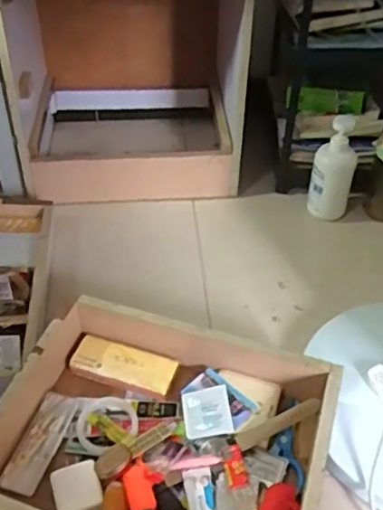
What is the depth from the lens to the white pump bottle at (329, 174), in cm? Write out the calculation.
Edge pixels: (347, 114), (321, 220)
True size across the line of sight ≈ 19.9 cm
Size in pixels = √((347 - 321)² + (220 - 114)²) = 109 px
Focal length ≈ 590 px
Depth = focal length · true size / size in pixels = 590 · 19.9 / 109 = 107.7 cm
